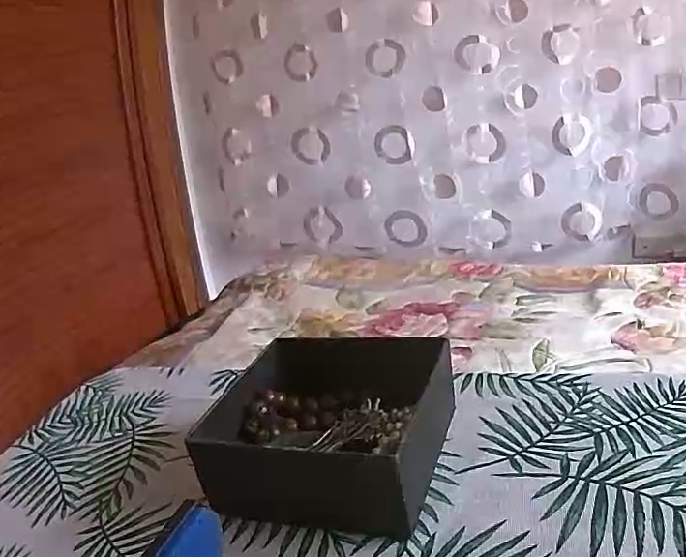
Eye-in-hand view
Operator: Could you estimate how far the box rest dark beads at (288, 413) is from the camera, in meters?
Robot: 0.395 meters
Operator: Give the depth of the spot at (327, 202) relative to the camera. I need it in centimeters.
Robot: 231.3 centimeters
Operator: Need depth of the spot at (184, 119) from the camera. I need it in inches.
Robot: 93.8 inches
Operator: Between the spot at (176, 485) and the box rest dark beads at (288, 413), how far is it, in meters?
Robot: 0.092 meters
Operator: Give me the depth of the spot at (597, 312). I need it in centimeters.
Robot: 116.0 centimeters
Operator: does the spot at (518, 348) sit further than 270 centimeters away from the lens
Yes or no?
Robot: no
